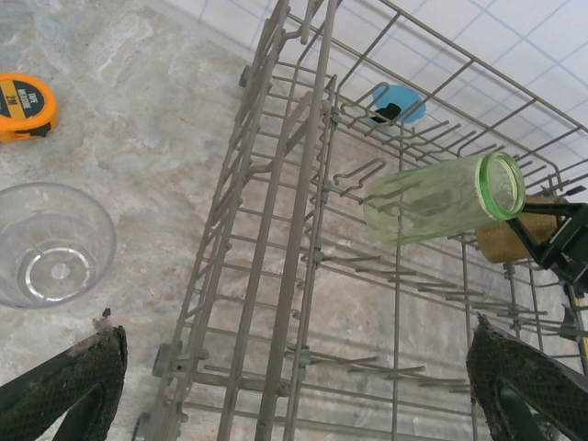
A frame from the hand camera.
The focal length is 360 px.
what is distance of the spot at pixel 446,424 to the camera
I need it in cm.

It's roughly 41cm from the lens.

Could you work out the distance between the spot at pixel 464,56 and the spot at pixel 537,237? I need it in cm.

approx 25cm

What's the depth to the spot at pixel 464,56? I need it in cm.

Approximately 46cm.

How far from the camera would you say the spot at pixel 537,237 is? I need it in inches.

Somewhere near 15in.

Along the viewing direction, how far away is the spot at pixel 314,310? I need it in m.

The spot at pixel 314,310 sits about 0.39m away.

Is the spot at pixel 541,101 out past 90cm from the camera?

no

